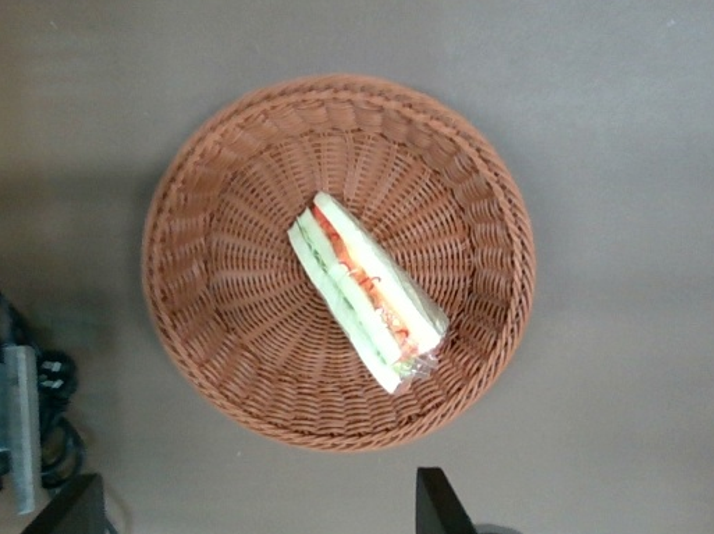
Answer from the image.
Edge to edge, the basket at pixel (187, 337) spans 29.0 cm.
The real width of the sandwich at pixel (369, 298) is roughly 5.6 cm.
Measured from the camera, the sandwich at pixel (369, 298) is 36.3 cm away.
